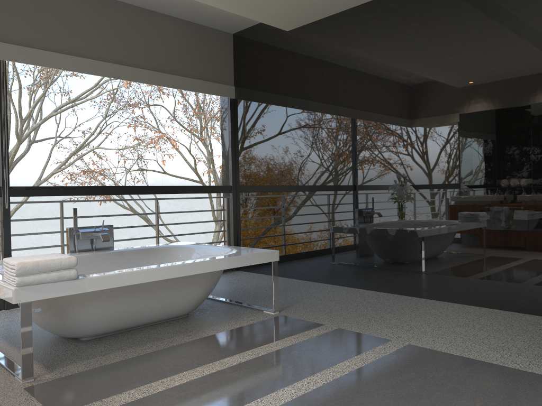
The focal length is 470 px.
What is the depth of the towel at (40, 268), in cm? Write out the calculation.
Edges: (3, 272), (76, 265)
Actual size: about 41.2 cm
Size in the image = sqrt((76 - 3)^2 + (272 - 265)^2) = 73 px
Distance = focal length * actual size / size in the image = 470 * 41.2 / 73 = 265.3 cm
